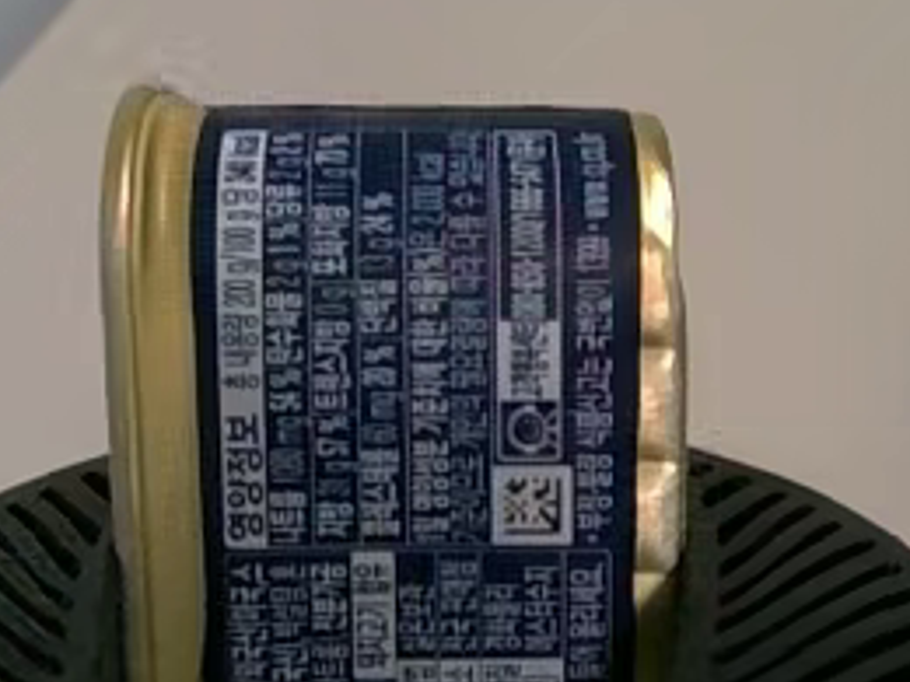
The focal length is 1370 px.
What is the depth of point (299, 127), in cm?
11.3
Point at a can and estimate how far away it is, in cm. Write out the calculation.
Position in the image: (418, 575)
Edge pixels: (134, 583), (675, 557)
Span in pixels = √((675 − 134)² + (583 − 557)²) = 542 px
Real span ≈ 4.5 cm
Depth = focal length × real span / span in pixels = 1370 × 4.5 / 542 = 11.4 cm
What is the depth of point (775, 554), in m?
0.116
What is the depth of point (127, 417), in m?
0.110
